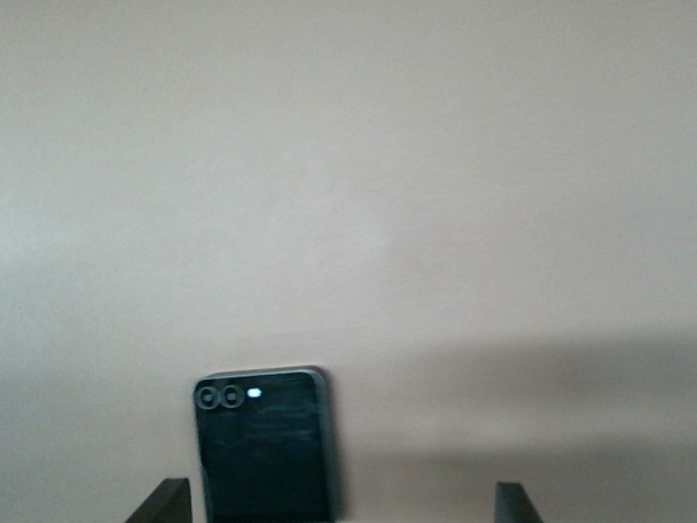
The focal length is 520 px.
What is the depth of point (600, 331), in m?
0.259
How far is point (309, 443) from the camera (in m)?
0.274
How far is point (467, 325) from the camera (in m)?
0.269
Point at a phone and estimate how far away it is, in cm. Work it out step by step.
Pixel: (264, 419)
Edge pixels: (200, 456), (333, 442)
Apparent size = √((333 - 200)² + (456 - 442)²) = 134 px
Real size ≈ 7.5 cm
Distance = focal length × real size / apparent size = 520 × 7.5 / 134 = 29.1 cm
